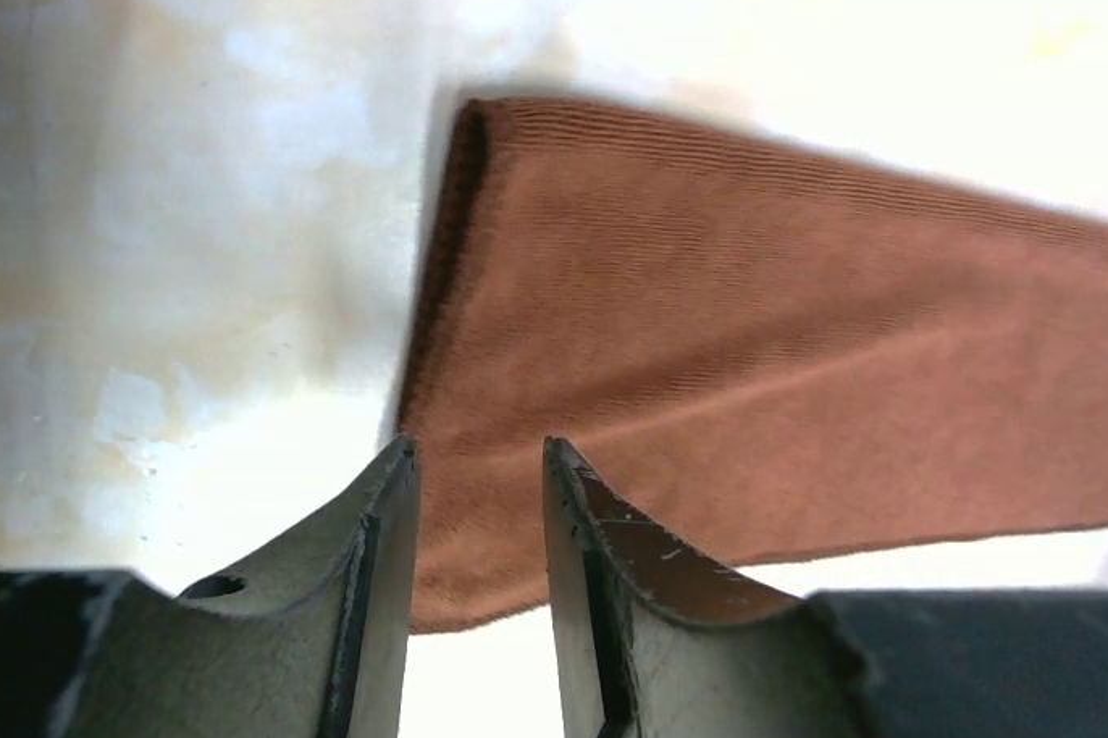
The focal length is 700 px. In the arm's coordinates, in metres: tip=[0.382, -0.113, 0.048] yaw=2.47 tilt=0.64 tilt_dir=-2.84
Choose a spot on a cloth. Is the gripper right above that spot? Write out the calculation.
Cloth: at (827, 341)
Spot straight below the gripper: (428, 399)
Error right in the image ≈ 0.139 m
Error up in the image ≈ -0.002 m
Image right, in the arm's axes = (cos(yaw), sin(yaw)) = (cos(2.47), sin(2.47)) = (-0.783, 0.622)
Image up, in the arm's axes = (-sin(yaw), cos(yaw)) = (-0.622, -0.783)
Move = error right × image right + error up × image up = 0.139 × (-0.783, 0.622) + (-0.002) × (-0.622, -0.783) = (-0.108, 0.088) m
New position = tip + move = (0.382, -0.113) + (-0.108, 0.088) = (0.274, -0.025) m
Length of the move = √((-0.108)² + 0.088²) = 0.139 m
Lined up (within 0.02 m)? 0.139 ≥ 0.02, so no
